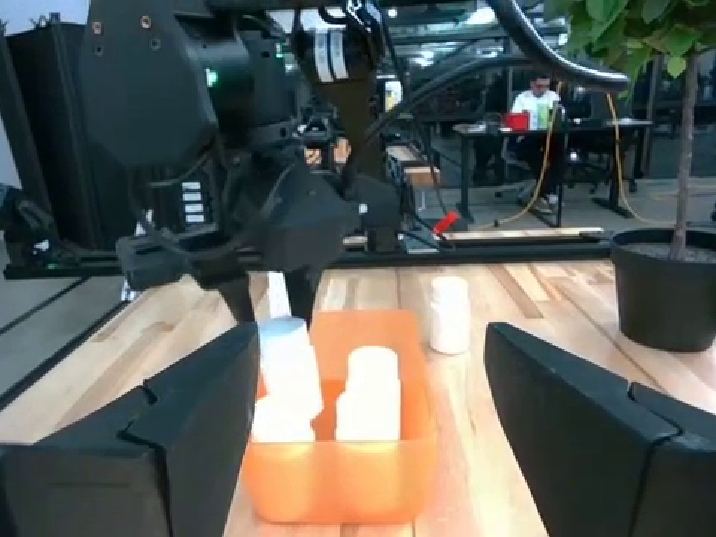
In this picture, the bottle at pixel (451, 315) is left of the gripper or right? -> Should be right.
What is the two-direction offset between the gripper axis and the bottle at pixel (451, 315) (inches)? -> Move 4.0 in right and 6.2 in down.
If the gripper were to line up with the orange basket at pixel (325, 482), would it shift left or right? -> Going by the photo, left.
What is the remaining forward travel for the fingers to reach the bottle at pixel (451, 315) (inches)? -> About 13.4 in, forward only.
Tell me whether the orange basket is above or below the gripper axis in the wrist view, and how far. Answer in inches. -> Around 6.4 in down, I think.
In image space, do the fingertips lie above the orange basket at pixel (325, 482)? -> Yes.
